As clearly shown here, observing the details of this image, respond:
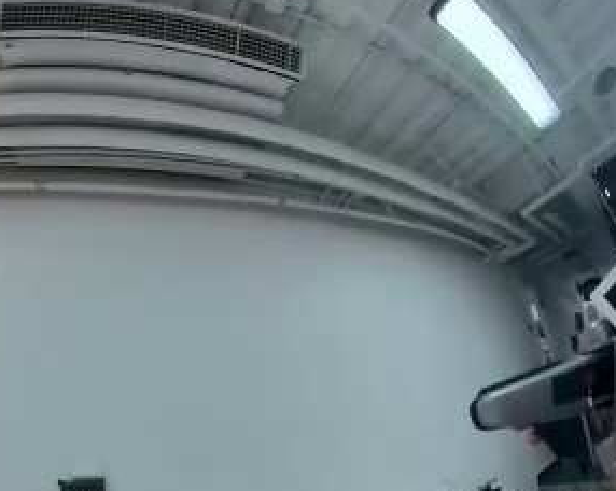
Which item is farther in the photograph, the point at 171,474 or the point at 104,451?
the point at 171,474

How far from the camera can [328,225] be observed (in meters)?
2.32

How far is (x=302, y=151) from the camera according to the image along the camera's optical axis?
191.8 cm

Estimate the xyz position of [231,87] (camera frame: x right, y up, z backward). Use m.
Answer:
(-0.310, 0.765, -1.573)

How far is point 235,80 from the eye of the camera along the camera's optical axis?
5.083 ft

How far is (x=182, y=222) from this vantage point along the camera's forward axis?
1698 millimetres

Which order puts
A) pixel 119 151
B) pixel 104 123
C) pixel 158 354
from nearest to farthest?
pixel 158 354 < pixel 104 123 < pixel 119 151

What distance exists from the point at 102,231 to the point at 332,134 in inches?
68.03

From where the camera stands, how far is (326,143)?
72.57 inches

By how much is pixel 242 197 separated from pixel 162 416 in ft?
4.17

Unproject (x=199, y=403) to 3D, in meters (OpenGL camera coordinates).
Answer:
(-0.419, -0.638, -1.173)

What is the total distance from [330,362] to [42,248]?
1551 mm

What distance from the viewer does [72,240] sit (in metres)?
1.30

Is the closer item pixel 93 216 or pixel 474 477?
pixel 93 216

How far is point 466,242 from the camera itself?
117.17 inches

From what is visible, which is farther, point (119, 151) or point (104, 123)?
point (119, 151)

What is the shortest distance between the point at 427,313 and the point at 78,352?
7.323 ft

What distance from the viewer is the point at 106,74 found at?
1231mm

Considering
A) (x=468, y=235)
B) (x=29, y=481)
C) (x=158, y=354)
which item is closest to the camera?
(x=29, y=481)

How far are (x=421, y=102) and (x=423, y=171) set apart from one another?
748 mm

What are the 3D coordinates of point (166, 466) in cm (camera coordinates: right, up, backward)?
(-49.0, -82.1, -94.9)

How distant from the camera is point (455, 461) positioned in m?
1.83

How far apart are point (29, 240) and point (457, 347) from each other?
279.5cm
